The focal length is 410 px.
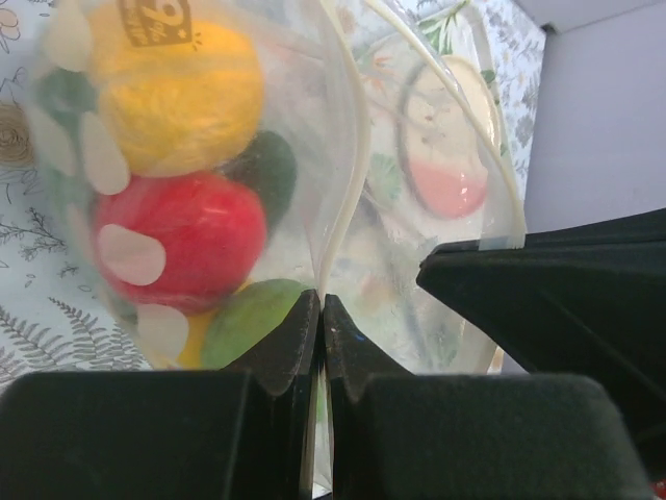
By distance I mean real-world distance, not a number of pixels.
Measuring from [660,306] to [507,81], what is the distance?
64.4 cm

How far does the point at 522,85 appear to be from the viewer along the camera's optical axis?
26.77 inches

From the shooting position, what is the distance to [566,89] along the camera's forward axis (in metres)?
0.727

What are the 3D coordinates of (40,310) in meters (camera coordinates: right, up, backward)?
(-0.195, -0.039, -0.277)

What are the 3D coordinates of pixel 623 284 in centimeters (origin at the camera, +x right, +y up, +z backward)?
(8.0, -0.8, -10.8)

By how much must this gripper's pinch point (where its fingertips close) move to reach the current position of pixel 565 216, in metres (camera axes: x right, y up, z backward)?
(0.423, 0.084, -0.560)

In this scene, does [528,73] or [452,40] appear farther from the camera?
[528,73]

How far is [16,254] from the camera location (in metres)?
0.265

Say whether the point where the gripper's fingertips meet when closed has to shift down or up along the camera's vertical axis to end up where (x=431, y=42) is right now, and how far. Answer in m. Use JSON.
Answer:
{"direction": "up", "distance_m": 0.282}

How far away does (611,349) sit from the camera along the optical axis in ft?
0.385

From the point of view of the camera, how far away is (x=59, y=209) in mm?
270

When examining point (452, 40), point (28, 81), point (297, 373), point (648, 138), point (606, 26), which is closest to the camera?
point (297, 373)

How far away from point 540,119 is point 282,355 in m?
0.830

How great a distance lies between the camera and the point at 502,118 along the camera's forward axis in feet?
1.979

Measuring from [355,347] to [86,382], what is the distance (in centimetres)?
6.7

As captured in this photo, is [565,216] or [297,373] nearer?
[297,373]

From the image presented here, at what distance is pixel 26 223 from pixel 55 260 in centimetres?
3.0

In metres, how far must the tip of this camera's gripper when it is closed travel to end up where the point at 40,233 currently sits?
0.229

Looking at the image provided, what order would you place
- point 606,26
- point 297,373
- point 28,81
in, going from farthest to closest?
1. point 606,26
2. point 28,81
3. point 297,373

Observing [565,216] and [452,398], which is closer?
[452,398]

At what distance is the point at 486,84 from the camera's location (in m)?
0.583

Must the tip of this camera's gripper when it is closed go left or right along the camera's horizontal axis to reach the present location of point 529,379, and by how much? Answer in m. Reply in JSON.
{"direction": "right", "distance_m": 0.019}

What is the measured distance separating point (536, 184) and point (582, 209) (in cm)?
9.3

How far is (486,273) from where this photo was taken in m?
0.126

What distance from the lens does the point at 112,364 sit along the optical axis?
310mm

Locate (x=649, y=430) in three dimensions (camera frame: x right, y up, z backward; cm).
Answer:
(9.3, -5.1, -11.6)

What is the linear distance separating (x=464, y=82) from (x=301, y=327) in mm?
536
